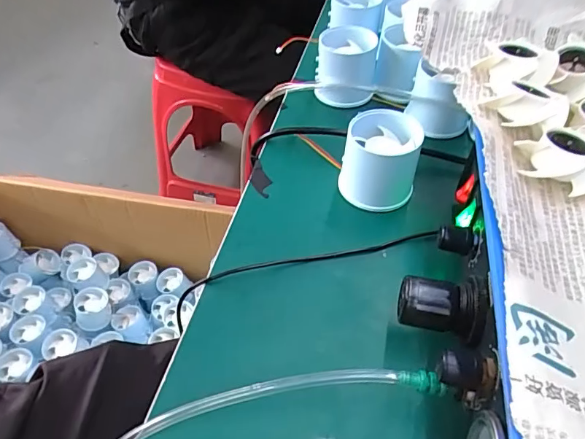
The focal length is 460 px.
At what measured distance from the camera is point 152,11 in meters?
0.911

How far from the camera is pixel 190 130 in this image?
4.705 feet

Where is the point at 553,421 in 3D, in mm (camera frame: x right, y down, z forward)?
(81, 63, 143)

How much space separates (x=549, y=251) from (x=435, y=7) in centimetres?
18.9

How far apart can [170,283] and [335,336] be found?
25.58 inches

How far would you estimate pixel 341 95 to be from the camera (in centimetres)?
41.3

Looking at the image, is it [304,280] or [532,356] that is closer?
[532,356]

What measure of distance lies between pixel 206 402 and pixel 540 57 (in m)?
0.266

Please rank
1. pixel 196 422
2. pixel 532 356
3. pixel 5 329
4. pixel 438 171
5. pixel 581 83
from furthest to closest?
pixel 5 329
pixel 438 171
pixel 581 83
pixel 196 422
pixel 532 356

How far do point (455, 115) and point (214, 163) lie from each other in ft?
3.962

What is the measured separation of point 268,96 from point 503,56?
246mm

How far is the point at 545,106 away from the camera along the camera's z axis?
0.240 metres

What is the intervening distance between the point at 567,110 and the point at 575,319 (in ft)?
0.414

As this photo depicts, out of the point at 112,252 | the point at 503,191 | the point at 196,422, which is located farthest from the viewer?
the point at 112,252

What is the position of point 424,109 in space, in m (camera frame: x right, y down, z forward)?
(0.109, -0.090, 0.377)

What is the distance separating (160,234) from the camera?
2.702 ft

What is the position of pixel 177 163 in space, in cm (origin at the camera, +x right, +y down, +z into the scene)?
(-37.5, -18.2, 149.8)

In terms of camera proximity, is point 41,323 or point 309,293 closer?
point 309,293

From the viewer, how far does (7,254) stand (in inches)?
33.99

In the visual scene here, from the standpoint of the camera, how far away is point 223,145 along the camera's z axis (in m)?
1.541

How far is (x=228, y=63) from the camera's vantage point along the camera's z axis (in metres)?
0.894

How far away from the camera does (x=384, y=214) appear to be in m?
0.335

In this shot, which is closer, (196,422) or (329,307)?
(196,422)
